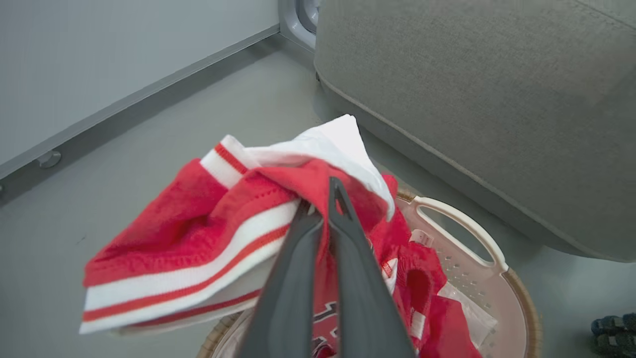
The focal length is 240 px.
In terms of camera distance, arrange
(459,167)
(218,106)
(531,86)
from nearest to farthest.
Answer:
(531,86), (459,167), (218,106)

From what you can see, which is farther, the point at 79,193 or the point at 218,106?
the point at 218,106

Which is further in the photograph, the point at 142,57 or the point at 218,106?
the point at 218,106

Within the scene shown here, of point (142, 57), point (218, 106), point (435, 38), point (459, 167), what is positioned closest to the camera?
point (435, 38)

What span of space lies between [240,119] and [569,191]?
1.680ft

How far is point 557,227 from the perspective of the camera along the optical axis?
290mm

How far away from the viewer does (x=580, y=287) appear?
13.83 inches

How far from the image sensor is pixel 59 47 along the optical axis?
310mm

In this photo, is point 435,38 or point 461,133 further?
point 461,133

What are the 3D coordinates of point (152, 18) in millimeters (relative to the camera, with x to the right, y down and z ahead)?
(-264, -246, 377)

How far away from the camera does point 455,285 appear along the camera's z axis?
286mm

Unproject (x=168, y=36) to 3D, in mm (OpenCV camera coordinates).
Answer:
(-258, -235, 413)

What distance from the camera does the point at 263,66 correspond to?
0.589 meters

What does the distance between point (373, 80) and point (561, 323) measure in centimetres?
43.9

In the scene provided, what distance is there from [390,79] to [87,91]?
1.519 feet

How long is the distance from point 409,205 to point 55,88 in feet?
1.687

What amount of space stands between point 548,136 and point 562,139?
0.012 meters

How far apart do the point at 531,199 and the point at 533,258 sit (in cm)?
15.0

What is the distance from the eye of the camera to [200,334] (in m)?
0.303

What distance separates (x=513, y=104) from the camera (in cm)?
24.9

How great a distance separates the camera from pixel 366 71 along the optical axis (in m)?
0.346

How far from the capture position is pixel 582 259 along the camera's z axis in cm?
37.5

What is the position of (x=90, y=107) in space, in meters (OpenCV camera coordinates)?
(-0.374, -0.106, 0.385)
